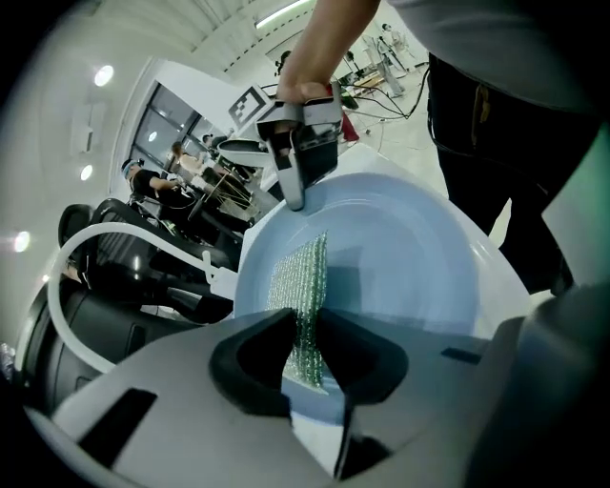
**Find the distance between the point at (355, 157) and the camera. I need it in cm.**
32.2 cm

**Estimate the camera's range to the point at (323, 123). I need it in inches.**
6.0 in

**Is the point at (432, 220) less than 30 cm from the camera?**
Yep

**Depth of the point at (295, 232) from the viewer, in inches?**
8.4 in

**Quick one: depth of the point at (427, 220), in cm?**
11.9 cm

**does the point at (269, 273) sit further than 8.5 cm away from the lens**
Yep

